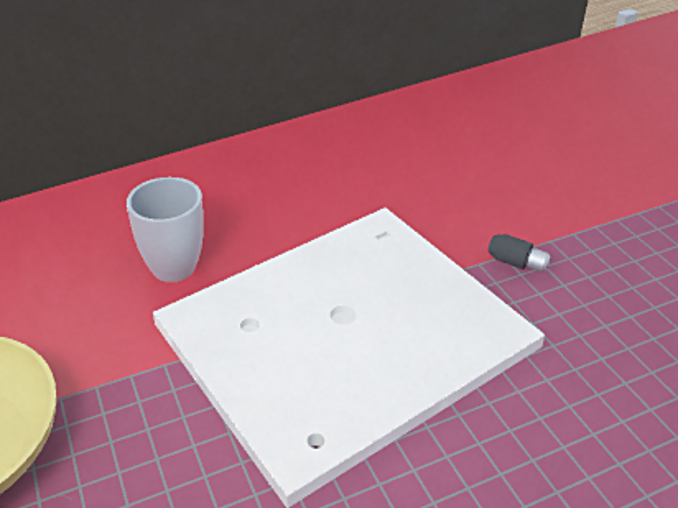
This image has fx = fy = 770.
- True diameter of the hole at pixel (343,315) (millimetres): 17 mm
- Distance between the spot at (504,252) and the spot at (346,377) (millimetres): 154 mm
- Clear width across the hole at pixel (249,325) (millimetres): 12 mm
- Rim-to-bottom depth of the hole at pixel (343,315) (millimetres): 6 mm
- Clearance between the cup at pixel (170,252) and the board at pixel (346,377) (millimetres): 22 mm
